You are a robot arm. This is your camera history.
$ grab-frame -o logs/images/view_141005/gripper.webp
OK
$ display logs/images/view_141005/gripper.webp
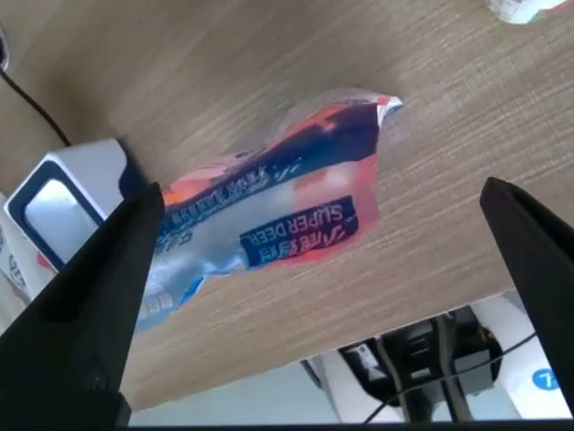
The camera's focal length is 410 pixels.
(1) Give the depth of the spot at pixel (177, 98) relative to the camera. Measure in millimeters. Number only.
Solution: 326
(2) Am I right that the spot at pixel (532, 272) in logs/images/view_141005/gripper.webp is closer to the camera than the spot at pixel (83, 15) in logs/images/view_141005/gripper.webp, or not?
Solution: Yes.
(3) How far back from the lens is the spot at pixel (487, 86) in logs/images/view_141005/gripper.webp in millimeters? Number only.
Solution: 238
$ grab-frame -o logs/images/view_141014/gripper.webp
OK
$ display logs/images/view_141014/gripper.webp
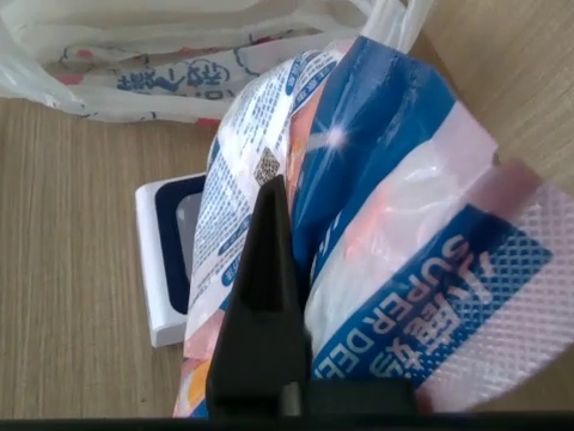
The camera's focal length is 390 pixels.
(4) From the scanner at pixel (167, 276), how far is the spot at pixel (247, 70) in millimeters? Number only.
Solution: 235
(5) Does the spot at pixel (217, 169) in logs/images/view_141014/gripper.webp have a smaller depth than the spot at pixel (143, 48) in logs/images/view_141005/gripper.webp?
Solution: Yes.
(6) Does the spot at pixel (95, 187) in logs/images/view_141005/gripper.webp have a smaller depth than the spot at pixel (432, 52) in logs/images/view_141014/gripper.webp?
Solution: Yes.
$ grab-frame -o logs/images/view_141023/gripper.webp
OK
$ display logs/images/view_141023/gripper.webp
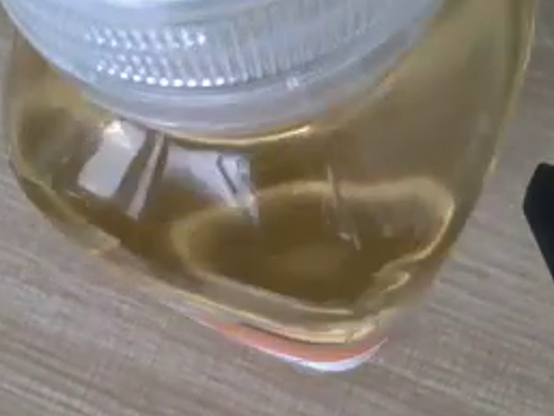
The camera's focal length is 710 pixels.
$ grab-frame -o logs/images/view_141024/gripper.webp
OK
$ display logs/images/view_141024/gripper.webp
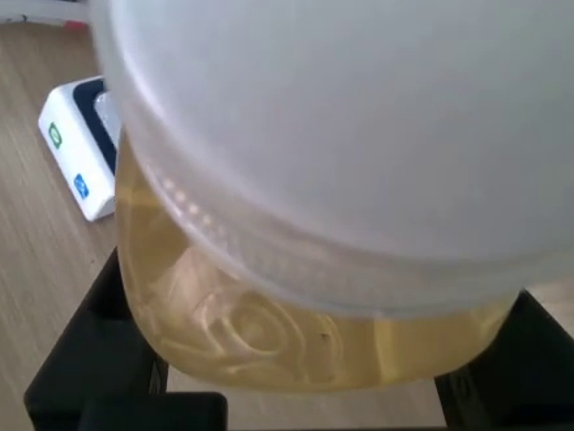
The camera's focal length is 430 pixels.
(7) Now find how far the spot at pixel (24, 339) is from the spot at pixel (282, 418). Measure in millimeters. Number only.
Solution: 222
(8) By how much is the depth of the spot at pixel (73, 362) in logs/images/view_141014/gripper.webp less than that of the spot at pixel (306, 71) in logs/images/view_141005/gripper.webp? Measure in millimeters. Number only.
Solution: 44
